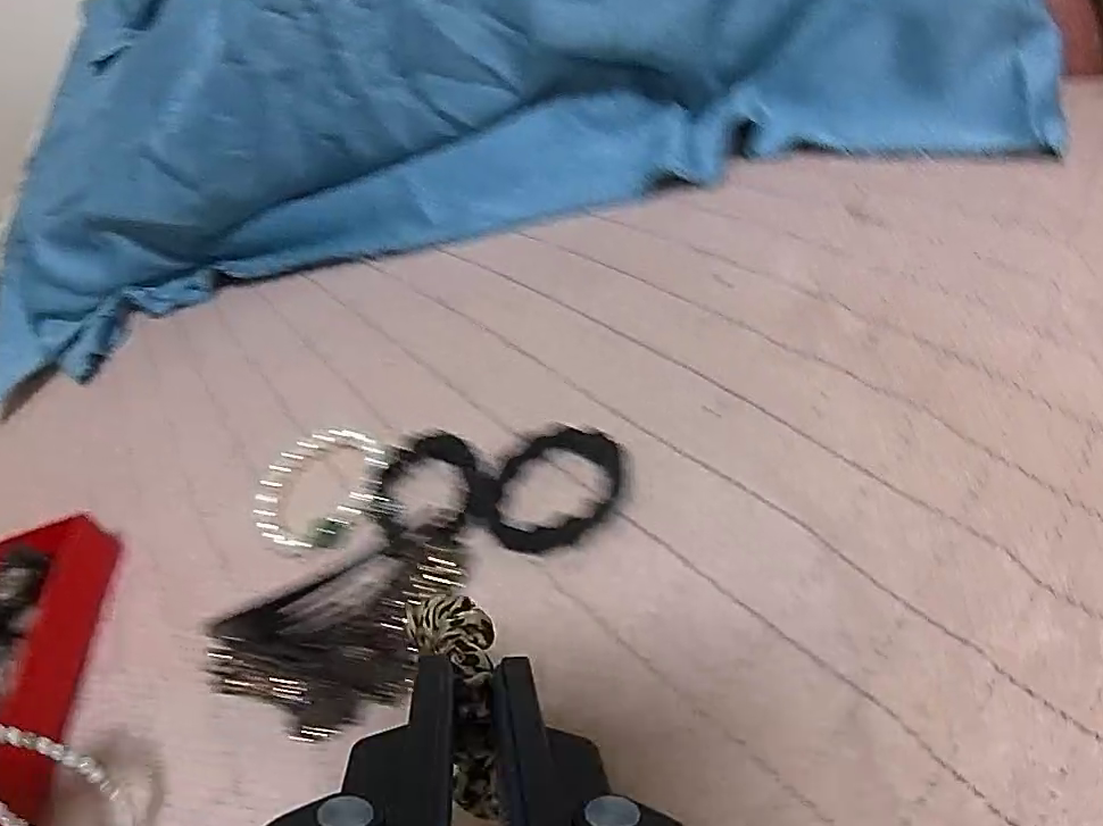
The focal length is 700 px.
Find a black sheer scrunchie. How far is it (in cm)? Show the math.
Location: (589, 445)
Endpoints: (493, 536), (616, 442)
Apparent size = √((616 − 493)² + (536 − 442)²) = 155 px
Real size ≈ 5.8 cm
Distance = focal length × real size ÷ apparent size = 700 × 5.8 ÷ 155 = 26.2 cm
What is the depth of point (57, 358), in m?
0.576
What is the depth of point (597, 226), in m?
0.365
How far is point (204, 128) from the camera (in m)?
0.458
